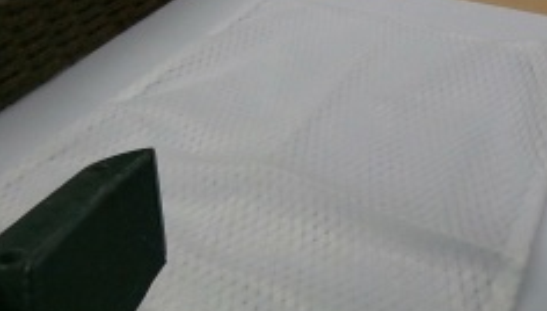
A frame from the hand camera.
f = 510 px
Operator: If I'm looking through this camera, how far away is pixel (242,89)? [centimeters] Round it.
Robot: Roughly 35 centimeters.
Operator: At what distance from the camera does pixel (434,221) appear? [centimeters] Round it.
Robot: Roughly 24 centimeters.
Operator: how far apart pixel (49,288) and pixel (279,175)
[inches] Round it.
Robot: Roughly 9 inches.
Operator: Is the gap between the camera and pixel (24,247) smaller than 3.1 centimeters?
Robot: No.
